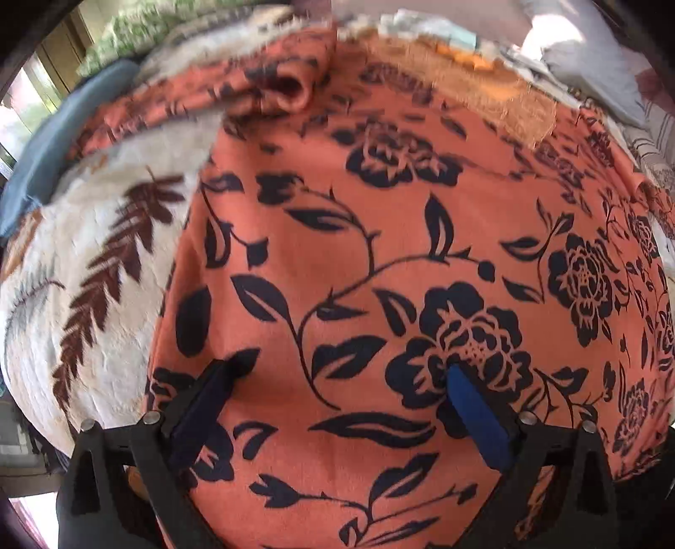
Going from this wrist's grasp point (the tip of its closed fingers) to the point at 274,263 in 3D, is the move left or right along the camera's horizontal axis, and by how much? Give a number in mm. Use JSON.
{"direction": "left", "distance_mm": 29}

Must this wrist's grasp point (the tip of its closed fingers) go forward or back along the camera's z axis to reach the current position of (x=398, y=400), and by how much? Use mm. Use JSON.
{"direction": "back", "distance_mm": 26}

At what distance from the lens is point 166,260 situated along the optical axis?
12.9cm

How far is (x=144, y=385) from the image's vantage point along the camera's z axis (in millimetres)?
106

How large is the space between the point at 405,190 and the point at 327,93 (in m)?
0.13

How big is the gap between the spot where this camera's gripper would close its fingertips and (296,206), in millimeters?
82

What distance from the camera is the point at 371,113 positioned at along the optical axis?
166mm

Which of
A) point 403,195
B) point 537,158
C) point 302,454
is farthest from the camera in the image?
point 537,158

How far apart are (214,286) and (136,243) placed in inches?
3.13

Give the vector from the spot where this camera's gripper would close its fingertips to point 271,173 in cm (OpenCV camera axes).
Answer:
(-3.8, -10.4, 0.8)

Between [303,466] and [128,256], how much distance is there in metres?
0.16

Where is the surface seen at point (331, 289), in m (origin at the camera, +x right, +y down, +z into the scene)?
(-0.003, -0.001, 0.118)

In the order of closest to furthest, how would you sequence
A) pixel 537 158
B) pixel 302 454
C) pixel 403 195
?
pixel 302 454 < pixel 403 195 < pixel 537 158

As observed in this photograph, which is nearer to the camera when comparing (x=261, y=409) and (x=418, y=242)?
(x=261, y=409)

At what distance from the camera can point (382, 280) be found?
12.1 cm

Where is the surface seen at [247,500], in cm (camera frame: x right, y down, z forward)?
(-4.3, 10.0, 8.7)

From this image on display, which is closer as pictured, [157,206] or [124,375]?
[124,375]

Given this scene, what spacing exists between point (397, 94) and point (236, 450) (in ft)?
0.91

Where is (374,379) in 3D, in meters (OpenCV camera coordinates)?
(0.016, 0.038, 0.107)

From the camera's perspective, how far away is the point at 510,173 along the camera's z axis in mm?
152

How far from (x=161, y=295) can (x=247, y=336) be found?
0.209ft

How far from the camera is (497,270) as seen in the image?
0.409 ft

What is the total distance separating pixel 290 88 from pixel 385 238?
0.13 metres

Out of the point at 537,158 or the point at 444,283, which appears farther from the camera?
the point at 537,158

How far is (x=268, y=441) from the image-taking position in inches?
3.83

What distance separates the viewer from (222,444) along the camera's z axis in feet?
0.31

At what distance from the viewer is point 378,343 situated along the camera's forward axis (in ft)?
0.37
